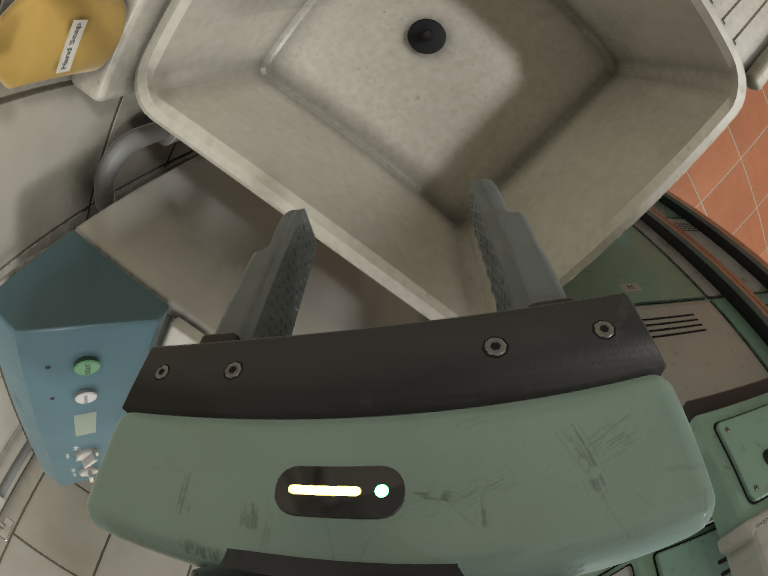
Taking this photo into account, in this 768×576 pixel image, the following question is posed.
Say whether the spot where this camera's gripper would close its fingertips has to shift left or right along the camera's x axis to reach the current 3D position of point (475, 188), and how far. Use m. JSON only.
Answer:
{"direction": "right", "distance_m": 0.033}

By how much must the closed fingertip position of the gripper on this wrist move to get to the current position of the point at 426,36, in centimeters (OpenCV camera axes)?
(4.8, -26.3, 20.1)

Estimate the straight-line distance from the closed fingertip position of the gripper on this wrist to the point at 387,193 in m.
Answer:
0.280

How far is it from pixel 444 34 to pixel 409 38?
44mm

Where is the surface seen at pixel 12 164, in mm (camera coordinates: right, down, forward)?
(-329, -109, 184)

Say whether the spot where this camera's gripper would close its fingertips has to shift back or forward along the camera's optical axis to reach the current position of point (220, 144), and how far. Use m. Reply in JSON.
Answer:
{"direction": "forward", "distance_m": 0.116}

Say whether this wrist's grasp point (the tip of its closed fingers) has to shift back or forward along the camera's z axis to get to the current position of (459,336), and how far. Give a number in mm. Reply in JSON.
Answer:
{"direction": "back", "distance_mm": 86}

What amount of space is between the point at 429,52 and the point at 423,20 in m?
0.043

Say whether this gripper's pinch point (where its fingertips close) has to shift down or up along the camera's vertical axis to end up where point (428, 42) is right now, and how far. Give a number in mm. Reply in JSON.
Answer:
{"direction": "up", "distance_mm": 270}

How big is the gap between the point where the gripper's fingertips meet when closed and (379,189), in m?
0.273

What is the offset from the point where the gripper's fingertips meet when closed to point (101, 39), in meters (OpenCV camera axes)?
(-0.207, -0.149, 0.011)

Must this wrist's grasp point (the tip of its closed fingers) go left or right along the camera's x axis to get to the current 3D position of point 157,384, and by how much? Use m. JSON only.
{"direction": "left", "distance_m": 0.052}

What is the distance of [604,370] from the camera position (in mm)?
50

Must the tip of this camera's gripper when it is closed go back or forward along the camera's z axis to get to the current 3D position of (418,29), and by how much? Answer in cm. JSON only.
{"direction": "forward", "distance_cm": 21.3}

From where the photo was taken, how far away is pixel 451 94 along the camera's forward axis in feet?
1.360

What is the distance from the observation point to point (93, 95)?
0.672 ft

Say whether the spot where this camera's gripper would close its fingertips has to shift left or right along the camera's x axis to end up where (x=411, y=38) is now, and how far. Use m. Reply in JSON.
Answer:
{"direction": "right", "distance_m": 0.032}

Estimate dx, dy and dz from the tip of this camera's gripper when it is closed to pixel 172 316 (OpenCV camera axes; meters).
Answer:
(-0.207, 0.059, 0.159)

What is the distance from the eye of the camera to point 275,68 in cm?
40.5

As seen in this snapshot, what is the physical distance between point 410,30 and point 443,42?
0.043 meters
